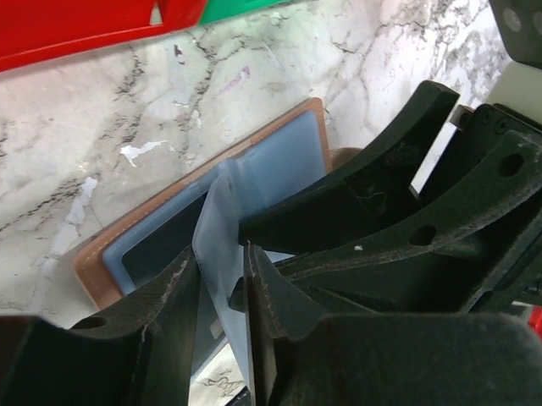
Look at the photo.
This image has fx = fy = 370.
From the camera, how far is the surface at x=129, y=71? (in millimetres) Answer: 136
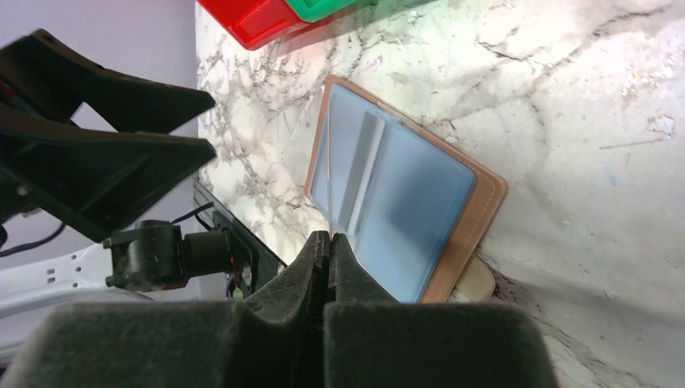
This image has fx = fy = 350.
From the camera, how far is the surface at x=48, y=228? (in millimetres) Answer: 629
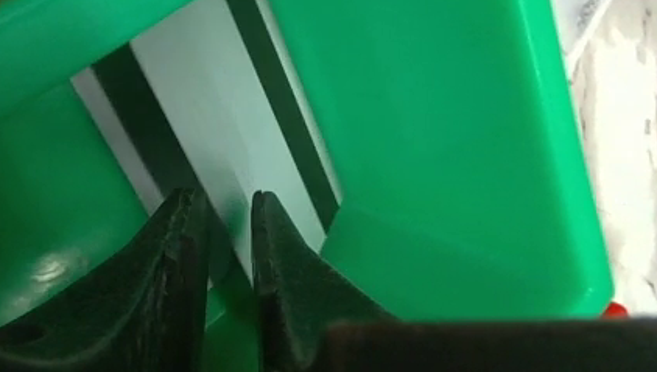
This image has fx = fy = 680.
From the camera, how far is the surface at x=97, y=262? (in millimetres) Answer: 159
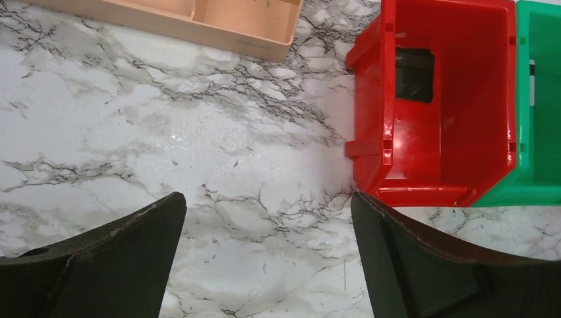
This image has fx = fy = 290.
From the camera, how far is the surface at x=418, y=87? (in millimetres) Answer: 302
